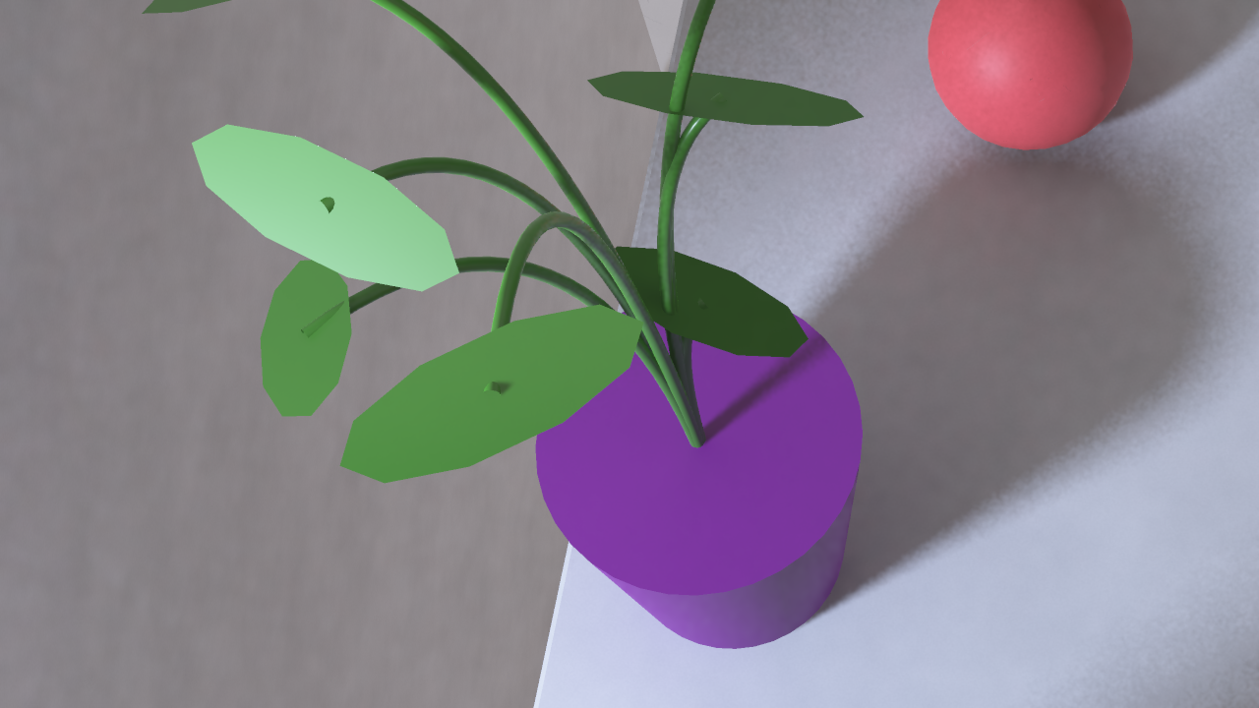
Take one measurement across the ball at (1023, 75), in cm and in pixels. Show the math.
True size ~ 6.3 cm
Edge pixels: (931, 75), (1128, 75)
Size in the image = 1128 - 931 = 197 px
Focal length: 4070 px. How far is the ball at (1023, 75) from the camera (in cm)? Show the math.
Distance = focal length * true size / size in the image = 4070 * 6.3 / 197 = 130.2 cm
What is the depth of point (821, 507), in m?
1.213
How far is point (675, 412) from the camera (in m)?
1.202
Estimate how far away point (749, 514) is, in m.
1.216
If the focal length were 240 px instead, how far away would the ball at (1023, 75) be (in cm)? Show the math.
Distance = focal length * true size / size in the image = 240 * 6.3 / 197 = 7.7 cm
